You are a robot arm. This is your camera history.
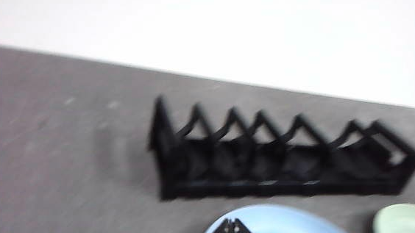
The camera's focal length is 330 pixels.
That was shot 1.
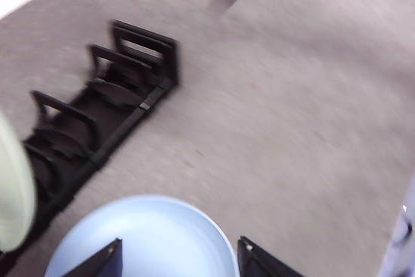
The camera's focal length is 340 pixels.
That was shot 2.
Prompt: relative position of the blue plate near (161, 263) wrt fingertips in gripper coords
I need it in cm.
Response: 2.2 cm left / 14.8 cm down / 21.0 cm forward

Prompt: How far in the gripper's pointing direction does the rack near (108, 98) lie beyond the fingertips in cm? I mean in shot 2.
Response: 41.2 cm

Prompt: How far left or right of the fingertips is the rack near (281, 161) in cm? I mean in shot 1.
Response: 6.6 cm right

